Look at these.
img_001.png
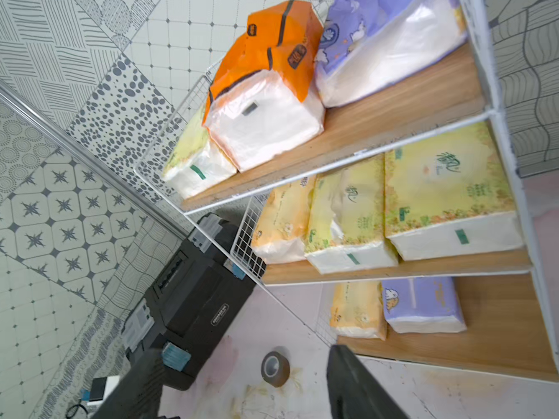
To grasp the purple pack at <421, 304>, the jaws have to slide right.
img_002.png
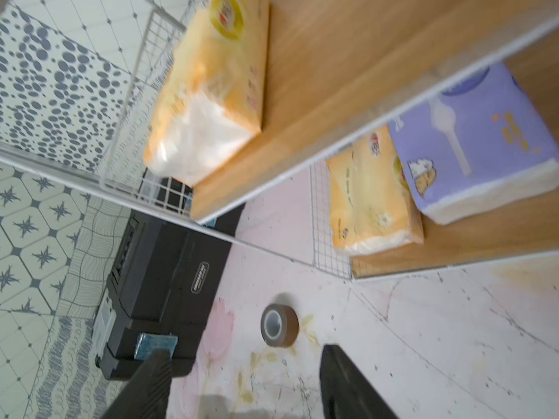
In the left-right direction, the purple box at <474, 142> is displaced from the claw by 19.5 cm right.
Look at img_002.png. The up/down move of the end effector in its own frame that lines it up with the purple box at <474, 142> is 2.3 cm up.
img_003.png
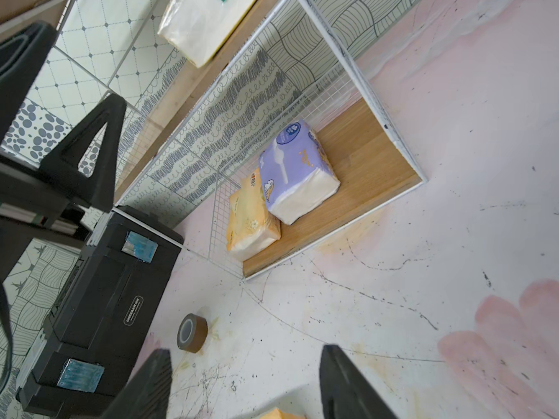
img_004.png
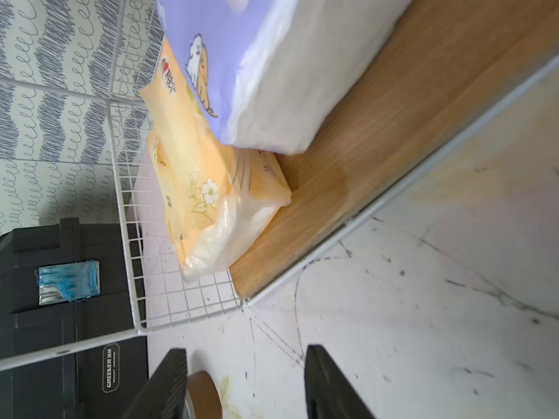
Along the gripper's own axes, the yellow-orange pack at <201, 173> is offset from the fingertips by 2.4 cm left, 3.1 cm up and 8.3 cm forward.
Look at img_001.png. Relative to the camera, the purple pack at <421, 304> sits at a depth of 42.4 cm.
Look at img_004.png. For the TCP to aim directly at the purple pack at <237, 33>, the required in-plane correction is 0.3 cm left and 9.3 cm up.
